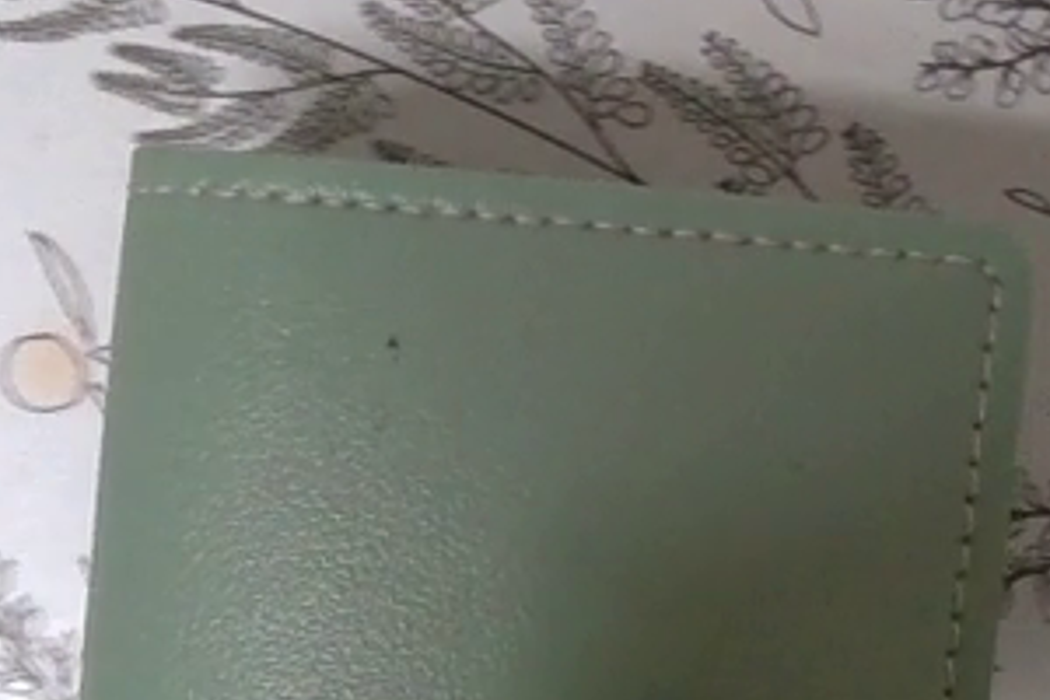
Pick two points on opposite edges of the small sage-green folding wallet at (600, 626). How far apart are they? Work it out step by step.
Actual size ≈ 7.2 cm
Edges: (92, 590), (989, 655)
Apparent size = √((989 − 92)² + (655 − 590)²) = 899 px
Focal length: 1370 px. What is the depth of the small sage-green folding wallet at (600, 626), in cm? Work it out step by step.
Distance from the camera = focal length × actual size ÷ apparent size = 1370 × 7.2 ÷ 899 = 11.0 cm
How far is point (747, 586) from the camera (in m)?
0.10
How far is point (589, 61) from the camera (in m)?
0.13
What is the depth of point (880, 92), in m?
0.13
